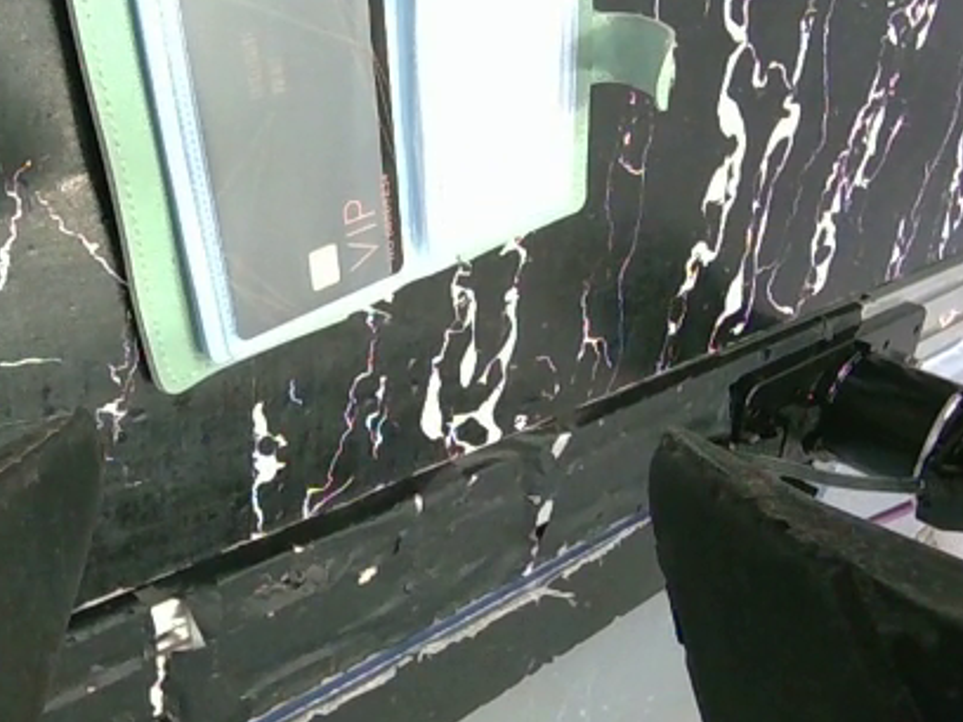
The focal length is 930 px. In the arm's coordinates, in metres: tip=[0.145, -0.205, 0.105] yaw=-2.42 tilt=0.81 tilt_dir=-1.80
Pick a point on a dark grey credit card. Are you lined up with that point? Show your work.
Dark grey credit card: at (286, 36)
Spot straight below the gripper: (123, 279)
Error right in the picture: about 0.042 m
Error up in the picture: about 0.051 m
Picture right, in the arm's axes = (cos(yaw), sin(yaw)) = (cos(-2.42), sin(-2.42)) = (-0.751, -0.661)
Picture up, in the arm's axes = (-sin(yaw), cos(yaw)) = (0.661, -0.751)
Move = error right * picture right + error up * picture up = 0.042 * (-0.751, -0.661) + 0.051 * (0.661, -0.751) = (0.002, -0.066) m
Goal = tip + move = (0.145, -0.205) + (0.002, -0.066) = (0.147, -0.271) m
Distance to move = sqrt(0.002^2 + (-0.066)^2) = 0.066 m
Lined up (within 0.02 m)? 0.066 >= 0.02, so no
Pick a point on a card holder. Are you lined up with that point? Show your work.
Card holder: at (338, 95)
Spot straight below the gripper: (123, 279)
Error right in the picture: about 0.057 m
Error up in the picture: about 0.035 m
Picture right, in the arm's axes = (cos(yaw), sin(yaw)) = (cos(-2.42), sin(-2.42)) = (-0.751, -0.661)
Picture up, in the arm's axes = (-sin(yaw), cos(yaw)) = (0.661, -0.751)
Move = error right * picture right + error up * picture up = 0.057 * (-0.751, -0.661) + 0.035 * (0.661, -0.751) = (-0.020, -0.064) m
Goal = tip + move = (0.145, -0.205) + (-0.020, -0.064) = (0.125, -0.269) m
Distance to move = sqrt((-0.020)^2 + (-0.064)^2) = 0.067 m
Lined up (within 0.02 m)? 0.067 >= 0.02, so no
